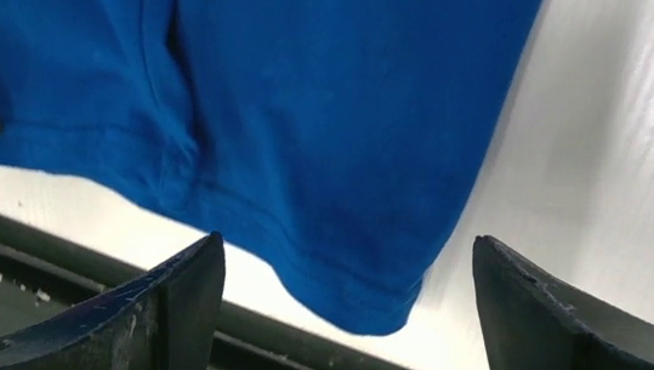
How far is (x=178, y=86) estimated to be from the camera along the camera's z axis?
0.189 m

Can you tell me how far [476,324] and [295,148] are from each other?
8.9 centimetres

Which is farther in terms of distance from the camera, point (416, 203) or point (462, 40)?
point (416, 203)

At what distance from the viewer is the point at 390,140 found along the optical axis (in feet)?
0.544

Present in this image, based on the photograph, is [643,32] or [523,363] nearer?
[523,363]

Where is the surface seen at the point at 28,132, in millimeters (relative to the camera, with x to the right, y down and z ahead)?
(-123, -22, 223)

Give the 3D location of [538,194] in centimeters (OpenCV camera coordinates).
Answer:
(6.5, 0.3, 15.6)

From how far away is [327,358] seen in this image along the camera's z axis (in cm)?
22.2

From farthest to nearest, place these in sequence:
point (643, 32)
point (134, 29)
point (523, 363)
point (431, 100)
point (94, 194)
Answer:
point (94, 194) > point (134, 29) > point (431, 100) > point (643, 32) > point (523, 363)

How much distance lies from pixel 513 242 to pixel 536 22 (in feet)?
0.226

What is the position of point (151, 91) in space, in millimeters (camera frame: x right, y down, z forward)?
(-63, -34, 192)

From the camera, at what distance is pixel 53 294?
0.923 ft

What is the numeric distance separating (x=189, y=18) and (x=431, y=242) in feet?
0.363

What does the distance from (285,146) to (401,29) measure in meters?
0.056

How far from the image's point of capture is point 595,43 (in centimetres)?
13.3

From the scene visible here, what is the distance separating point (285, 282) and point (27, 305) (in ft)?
0.575

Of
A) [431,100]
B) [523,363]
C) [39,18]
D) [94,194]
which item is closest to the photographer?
[523,363]

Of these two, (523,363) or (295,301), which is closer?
(523,363)

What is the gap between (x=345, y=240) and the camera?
18.3cm

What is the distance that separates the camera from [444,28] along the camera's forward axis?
0.481 ft

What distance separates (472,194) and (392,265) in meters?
0.037

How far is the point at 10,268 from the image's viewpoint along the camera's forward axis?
292 mm

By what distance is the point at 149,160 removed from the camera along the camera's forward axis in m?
0.208
